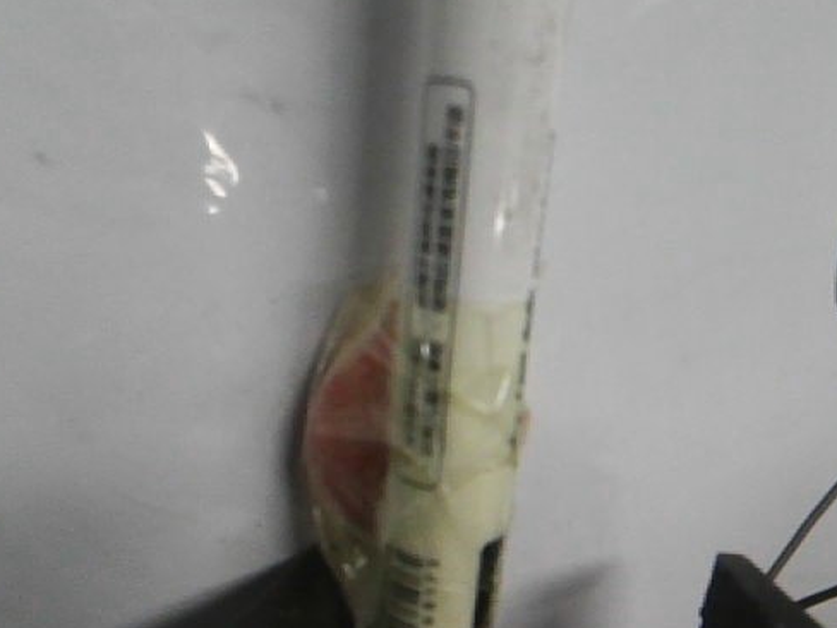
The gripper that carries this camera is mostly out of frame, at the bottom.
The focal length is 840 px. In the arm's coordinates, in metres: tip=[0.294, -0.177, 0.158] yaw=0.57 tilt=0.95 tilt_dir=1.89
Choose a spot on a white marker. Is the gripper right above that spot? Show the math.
White marker: pixel (467, 335)
Spot straight below the gripper: (511, 619)
Error right in the picture ≈ -0.023 m
Error up in the picture ≈ 0.015 m
Picture right, in the arm's axes = (cos(yaw), sin(yaw)) = (cos(0.57), sin(0.57)) = (0.842, 0.540)
Picture up, in the arm's axes = (-sin(yaw), cos(yaw)) = (-0.540, 0.842)
Move = error right * picture right + error up * picture up = -0.023 * (0.842, 0.540) + 0.015 * (-0.540, 0.842) = (-0.027, 0.000) m
New position = tip + move = (0.294, -0.177) + (-0.027, 0.000) = (0.267, -0.177) m
Distance to move = sqrt((-0.027)^2 + 0.000^2) = 0.027 m
Lined up (within 0.02 m)? 0.027 >= 0.02, so no
